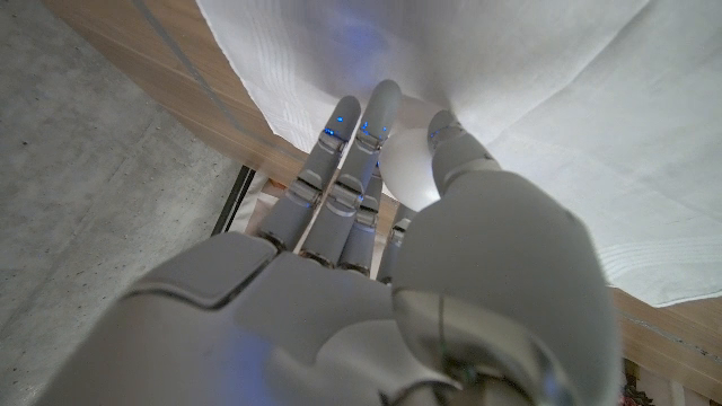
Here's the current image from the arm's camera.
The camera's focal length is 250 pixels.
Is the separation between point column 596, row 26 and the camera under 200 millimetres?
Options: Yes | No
Yes

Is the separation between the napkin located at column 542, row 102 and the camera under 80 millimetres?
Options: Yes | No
No

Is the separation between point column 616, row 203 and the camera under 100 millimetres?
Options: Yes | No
No

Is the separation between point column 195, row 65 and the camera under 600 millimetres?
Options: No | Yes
Yes

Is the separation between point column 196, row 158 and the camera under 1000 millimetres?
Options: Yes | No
Yes

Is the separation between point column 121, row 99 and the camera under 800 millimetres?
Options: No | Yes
Yes

